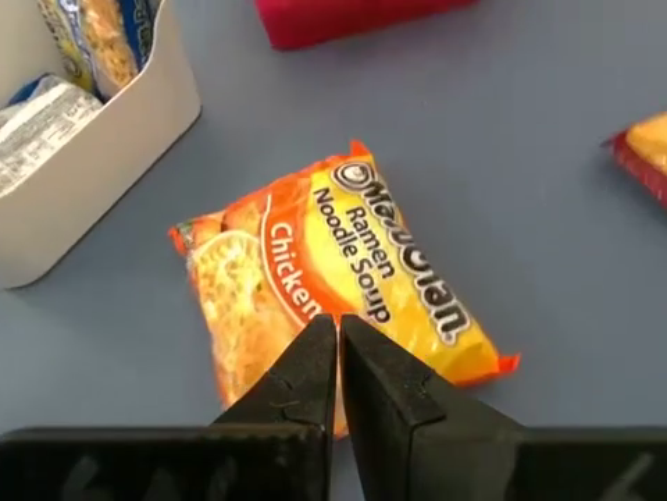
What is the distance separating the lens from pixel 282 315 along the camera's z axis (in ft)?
0.57

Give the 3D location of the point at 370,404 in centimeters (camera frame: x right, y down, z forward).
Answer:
(0.6, 2.6, 7.6)

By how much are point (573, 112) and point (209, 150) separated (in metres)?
0.22

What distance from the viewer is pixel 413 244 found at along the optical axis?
0.19 metres

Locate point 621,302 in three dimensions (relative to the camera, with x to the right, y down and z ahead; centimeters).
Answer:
(12.4, 2.3, 20.4)

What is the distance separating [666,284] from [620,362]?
0.147 ft

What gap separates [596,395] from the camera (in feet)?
0.61

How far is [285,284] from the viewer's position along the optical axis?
0.591 feet

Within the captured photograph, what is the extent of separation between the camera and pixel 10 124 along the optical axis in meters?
0.27

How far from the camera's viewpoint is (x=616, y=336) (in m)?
0.20

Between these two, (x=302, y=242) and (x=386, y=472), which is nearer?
(x=386, y=472)

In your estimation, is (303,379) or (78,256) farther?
(78,256)

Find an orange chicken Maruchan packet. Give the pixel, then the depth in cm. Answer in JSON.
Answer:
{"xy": [334, 265], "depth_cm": 18.3}

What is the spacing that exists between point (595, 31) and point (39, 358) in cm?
38.6

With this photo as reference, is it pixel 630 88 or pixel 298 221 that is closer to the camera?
pixel 298 221

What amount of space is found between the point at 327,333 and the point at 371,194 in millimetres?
121

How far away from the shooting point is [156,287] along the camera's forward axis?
23.5 centimetres

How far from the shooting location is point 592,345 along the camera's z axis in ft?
0.64
